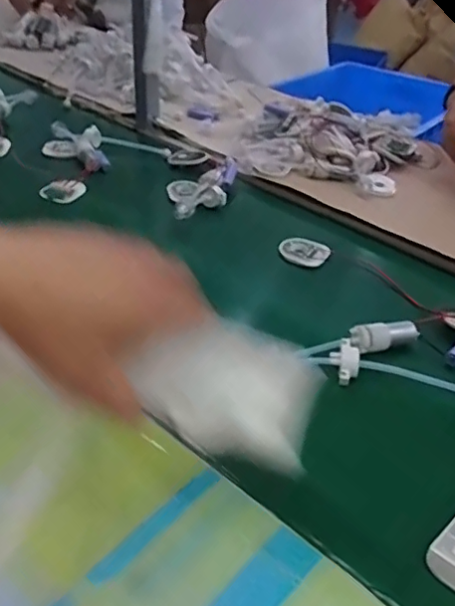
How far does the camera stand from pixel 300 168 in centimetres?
83.6

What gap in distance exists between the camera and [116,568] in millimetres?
351

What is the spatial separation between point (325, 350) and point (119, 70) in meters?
0.761

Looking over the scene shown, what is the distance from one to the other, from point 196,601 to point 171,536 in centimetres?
4.5

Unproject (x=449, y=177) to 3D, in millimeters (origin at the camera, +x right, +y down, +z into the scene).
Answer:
(339, -191, 860)

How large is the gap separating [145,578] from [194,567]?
3.1 centimetres

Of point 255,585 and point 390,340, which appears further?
point 390,340

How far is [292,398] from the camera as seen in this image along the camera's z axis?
323mm

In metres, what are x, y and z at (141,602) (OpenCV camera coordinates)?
(-0.051, 0.179, 0.335)

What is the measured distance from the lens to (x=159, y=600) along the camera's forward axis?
1.105ft

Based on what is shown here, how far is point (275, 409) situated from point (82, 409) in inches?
4.29

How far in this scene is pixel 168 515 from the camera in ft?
1.242

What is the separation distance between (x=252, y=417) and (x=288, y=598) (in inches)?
4.71

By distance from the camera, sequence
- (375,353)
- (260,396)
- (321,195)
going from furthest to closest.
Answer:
(321,195) > (375,353) > (260,396)

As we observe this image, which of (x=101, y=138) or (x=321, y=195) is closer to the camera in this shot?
(x=321, y=195)

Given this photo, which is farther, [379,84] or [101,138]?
[379,84]

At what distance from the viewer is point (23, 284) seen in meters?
0.250

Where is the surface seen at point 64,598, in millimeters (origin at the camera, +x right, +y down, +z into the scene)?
(-97, 175, 334)

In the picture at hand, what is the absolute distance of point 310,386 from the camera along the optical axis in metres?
0.328

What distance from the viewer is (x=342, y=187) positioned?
0.805 m

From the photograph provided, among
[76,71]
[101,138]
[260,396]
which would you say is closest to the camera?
[260,396]

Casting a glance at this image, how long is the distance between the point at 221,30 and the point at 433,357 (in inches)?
55.78

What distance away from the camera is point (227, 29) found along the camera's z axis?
65.44 inches
